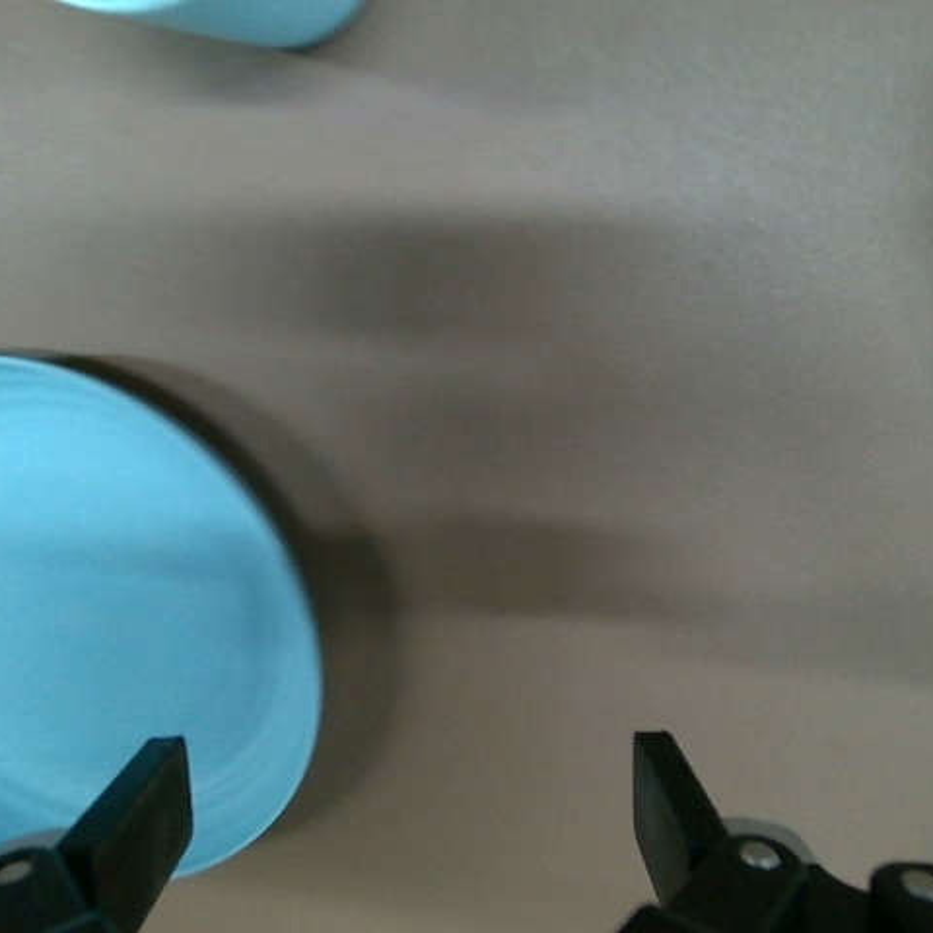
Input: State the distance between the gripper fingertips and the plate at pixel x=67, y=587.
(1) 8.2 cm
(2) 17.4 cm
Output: 2
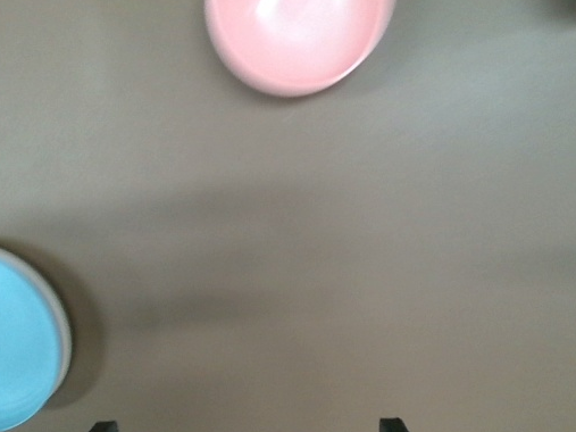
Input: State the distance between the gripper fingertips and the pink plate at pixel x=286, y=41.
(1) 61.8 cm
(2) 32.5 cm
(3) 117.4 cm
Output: 2
